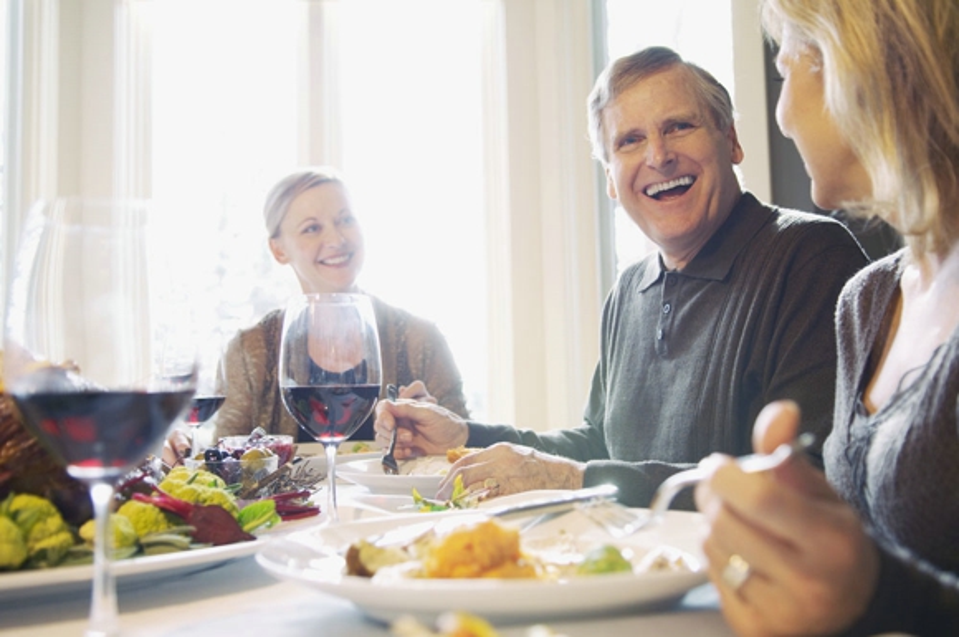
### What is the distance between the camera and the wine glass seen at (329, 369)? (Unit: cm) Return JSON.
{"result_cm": 117.0}

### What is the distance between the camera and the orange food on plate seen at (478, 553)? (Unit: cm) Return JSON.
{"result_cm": 84.2}

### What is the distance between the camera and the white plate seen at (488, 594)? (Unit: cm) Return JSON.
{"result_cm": 78.4}

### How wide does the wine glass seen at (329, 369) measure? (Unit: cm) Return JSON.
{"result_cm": 8.8}

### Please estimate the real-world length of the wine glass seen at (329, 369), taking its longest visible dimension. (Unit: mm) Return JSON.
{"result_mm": 196}

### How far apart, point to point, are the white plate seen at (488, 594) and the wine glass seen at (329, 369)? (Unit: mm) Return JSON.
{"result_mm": 424}

